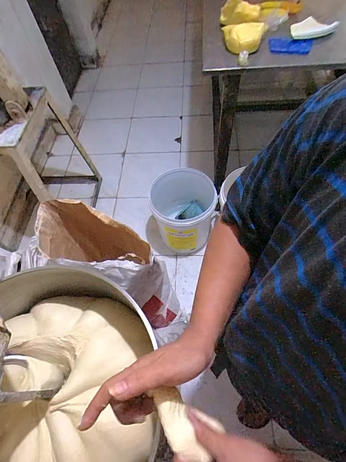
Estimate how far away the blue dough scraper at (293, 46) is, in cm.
78.1
